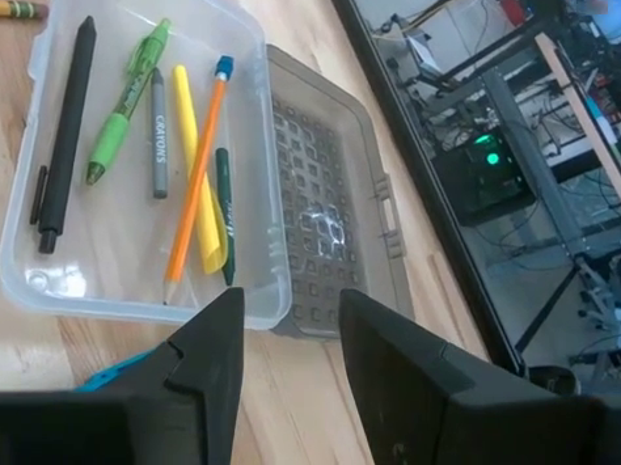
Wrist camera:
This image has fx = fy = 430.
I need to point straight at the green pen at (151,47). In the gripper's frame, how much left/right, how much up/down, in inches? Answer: Left: 3in and up: 3in.
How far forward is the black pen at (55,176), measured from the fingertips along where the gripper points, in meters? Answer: 0.09m.
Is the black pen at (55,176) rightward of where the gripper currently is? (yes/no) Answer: No.
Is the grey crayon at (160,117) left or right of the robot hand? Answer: Left.
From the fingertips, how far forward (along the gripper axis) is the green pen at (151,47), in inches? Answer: 7in.
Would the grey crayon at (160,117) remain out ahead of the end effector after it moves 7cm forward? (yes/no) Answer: Yes.
